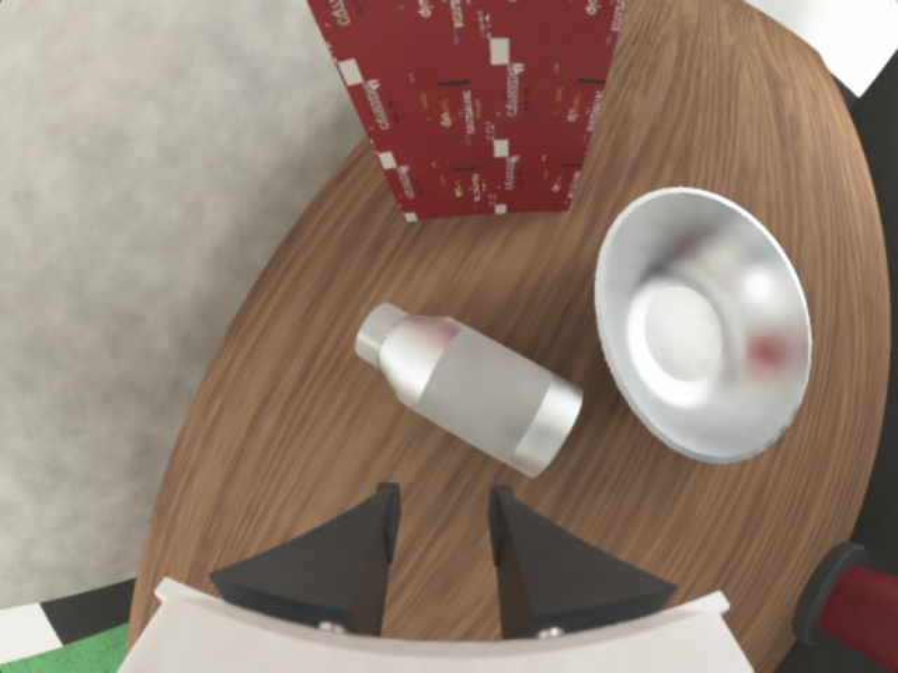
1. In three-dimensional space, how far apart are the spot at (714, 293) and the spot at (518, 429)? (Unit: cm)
15
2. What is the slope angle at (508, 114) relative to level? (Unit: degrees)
90
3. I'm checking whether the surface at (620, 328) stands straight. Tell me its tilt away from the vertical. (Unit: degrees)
49
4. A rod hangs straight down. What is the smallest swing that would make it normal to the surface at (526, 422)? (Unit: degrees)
8
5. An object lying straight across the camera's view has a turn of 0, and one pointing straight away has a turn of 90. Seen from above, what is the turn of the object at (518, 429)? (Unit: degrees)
30
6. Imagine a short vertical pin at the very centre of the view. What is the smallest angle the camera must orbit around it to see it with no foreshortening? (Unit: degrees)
75
